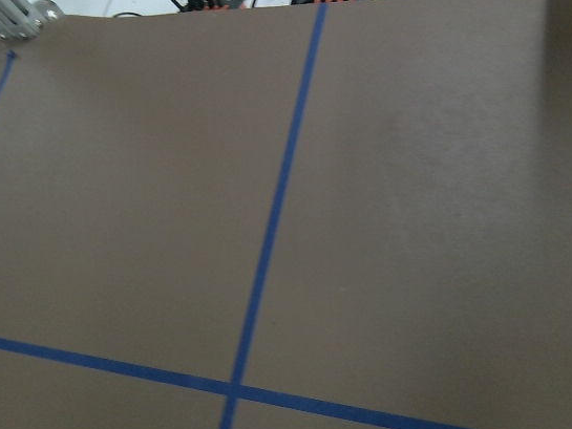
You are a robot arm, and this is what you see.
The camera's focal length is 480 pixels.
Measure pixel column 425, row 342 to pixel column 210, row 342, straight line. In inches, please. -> Roughly 7.2 inches.
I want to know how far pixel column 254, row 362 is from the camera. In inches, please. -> Roughly 16.1 inches.
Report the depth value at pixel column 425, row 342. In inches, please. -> Roughly 14.8 inches.
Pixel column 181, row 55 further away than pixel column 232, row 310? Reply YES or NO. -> YES.
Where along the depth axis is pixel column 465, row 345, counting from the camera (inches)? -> Roughly 14.4 inches.
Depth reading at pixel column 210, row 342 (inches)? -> Roughly 16.9 inches.
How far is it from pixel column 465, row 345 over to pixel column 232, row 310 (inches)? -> Roughly 7.6 inches.
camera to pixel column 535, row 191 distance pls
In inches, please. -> Roughly 15.4 inches.
